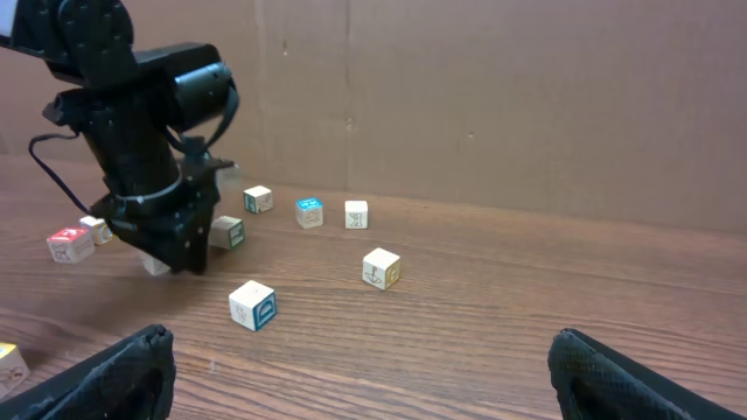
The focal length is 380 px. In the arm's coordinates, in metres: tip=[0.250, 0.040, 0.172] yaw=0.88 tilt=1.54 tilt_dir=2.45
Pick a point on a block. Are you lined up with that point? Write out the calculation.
Block: at (252, 303)
Where the gripper would land if lowered vertically: below the image
Offset right in the image ≈ -0.102 m
Offset up in the image ≈ 0.197 m
Image right, in the arm's axes = (cos(yaw), sin(yaw)) = (cos(0.88), sin(0.88)) = (0.637, 0.771)
Image up, in the arm's axes = (-sin(yaw), cos(yaw)) = (-0.771, 0.637)
Move = offset right × image right + offset up × image up = -0.102 × (0.637, 0.771) + 0.197 × (-0.771, 0.637) = (-0.217, 0.047) m
Target = tip + move = (0.250, 0.040) + (-0.217, 0.047) = (0.033, 0.087) m
Distance to move = √((-0.217)² + 0.047²) = 0.222 m
Lined up (within 0.02 m)? 0.222 ≥ 0.02, so no
